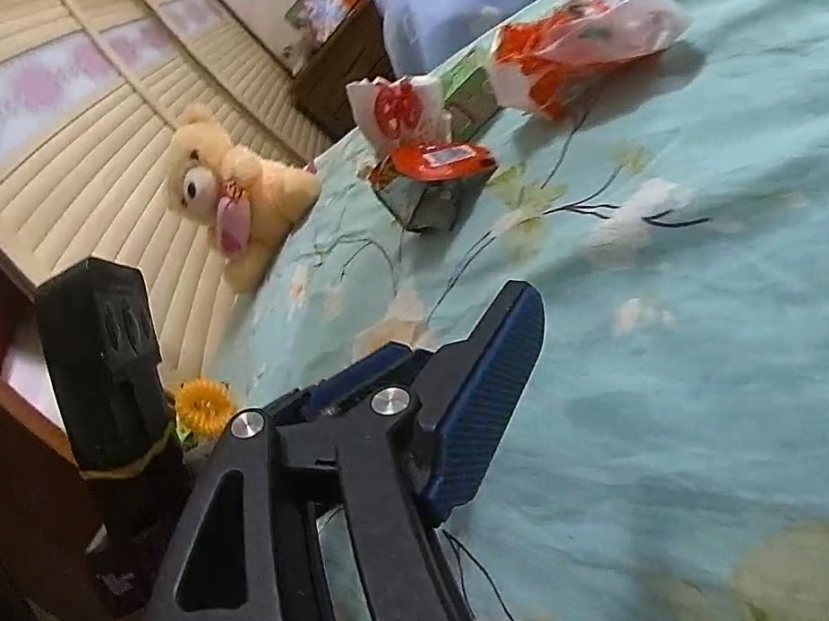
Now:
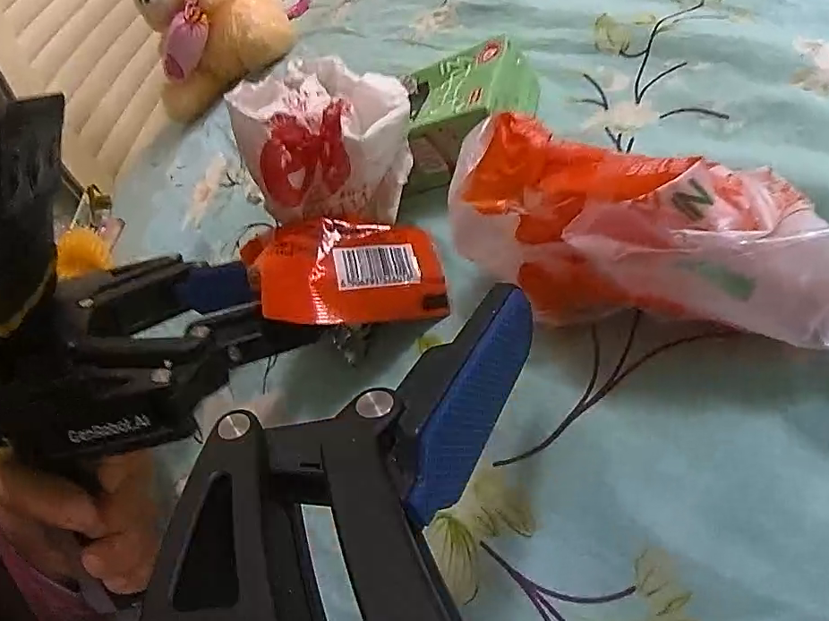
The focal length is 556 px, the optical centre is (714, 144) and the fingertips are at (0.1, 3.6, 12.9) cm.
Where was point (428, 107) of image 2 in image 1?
[450, 93]
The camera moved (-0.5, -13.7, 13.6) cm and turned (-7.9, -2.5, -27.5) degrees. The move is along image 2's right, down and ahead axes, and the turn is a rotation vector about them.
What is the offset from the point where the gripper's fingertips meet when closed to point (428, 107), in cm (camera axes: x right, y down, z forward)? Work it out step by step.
Same point in image 1: (450, 93)
Lens distortion: too large to triangulate
Depth by eye ≈ 19.1 cm
Right of the camera ≈ -10.9 cm
Down from the camera ≈ -1.4 cm
From the fingertips = (right, down, depth) - fingertips = (-10.9, -1.4, 19.1) - (0.1, 3.6, 12.9) = (-11.0, -5.0, 6.2) cm
Between the fingers? no
